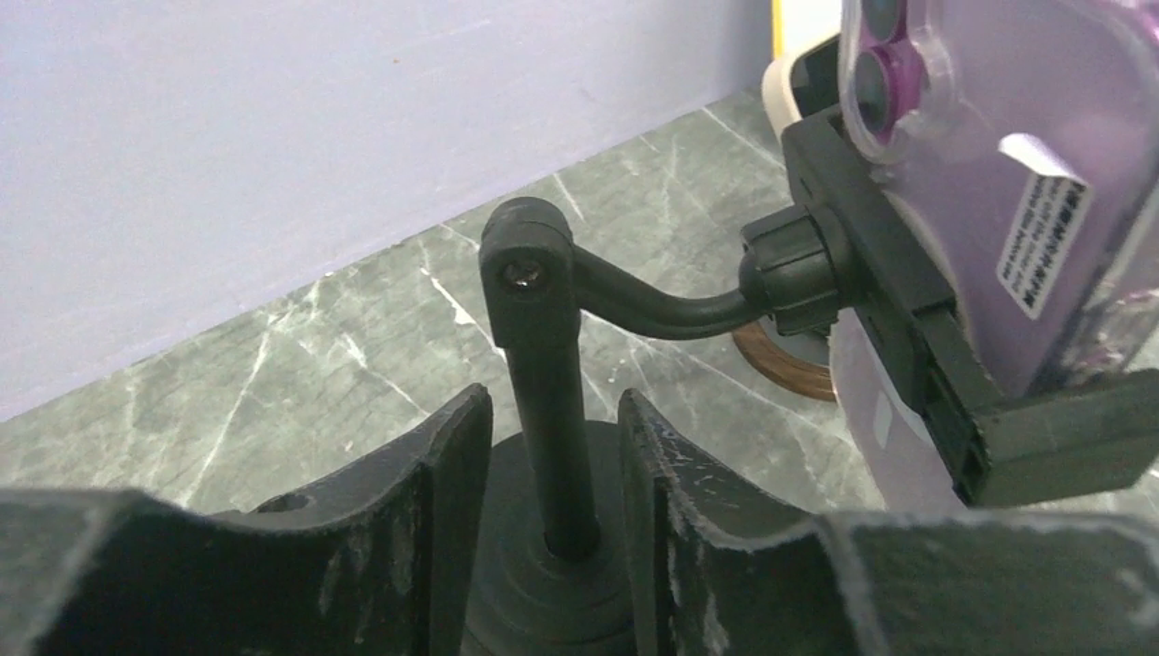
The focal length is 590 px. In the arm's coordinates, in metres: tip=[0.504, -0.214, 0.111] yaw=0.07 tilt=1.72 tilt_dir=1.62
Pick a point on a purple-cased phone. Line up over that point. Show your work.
Purple-cased phone: pixel (984, 164)
Spot straight below the gripper: (553, 400)
Error right in the image ≈ 0.075 m
Error up in the image ≈ -0.016 m (measured in the arm's xy plane; from this camera angle, the point appears above the landing spot)
Image right, in the arm's axes = (cos(yaw), sin(yaw)) = (cos(0.07), sin(0.07)) = (0.998, 0.070)
Image up, in the arm's axes = (-sin(yaw), cos(yaw)) = (-0.070, 0.998)
Move = error right · image right + error up · image up = 0.075 · (0.998, 0.070) + (-0.016) · (-0.070, 0.998) = (0.076, -0.011) m
New position = tip + move = (0.504, -0.214) + (0.076, -0.011) = (0.580, -0.225) m
Length of the move = √(0.076² + (-0.011)²) = 0.077 m
Lined up before the move (within 0.02 m)? 0.077 ≥ 0.02, so no
